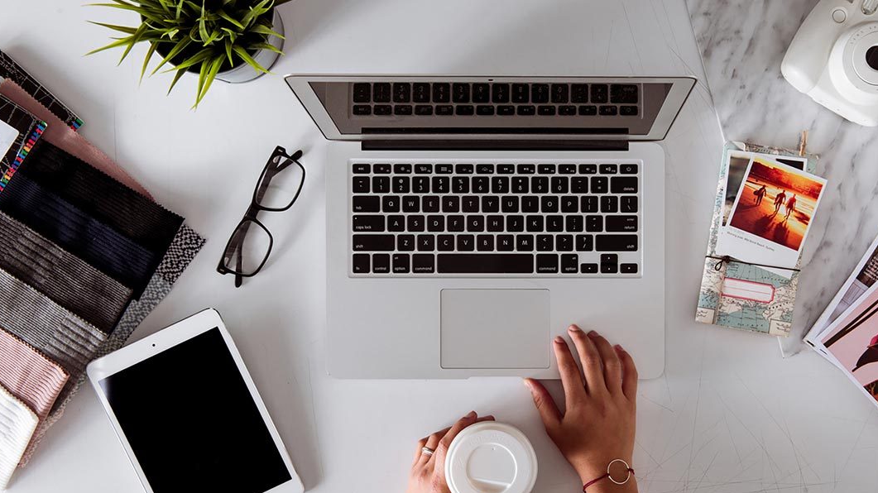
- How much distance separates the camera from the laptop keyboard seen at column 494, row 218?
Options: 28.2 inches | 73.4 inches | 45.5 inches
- 28.2 inches
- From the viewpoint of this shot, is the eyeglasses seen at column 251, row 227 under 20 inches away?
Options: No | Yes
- No
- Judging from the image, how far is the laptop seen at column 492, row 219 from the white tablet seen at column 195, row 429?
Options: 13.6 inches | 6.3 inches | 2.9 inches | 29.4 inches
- 13.6 inches
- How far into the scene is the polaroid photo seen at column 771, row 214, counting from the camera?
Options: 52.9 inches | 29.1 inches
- 29.1 inches
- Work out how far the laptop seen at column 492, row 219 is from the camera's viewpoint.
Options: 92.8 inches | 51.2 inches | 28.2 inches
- 28.2 inches
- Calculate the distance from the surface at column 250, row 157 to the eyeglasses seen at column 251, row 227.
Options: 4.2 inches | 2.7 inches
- 2.7 inches
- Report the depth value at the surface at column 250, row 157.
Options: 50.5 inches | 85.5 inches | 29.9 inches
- 29.9 inches
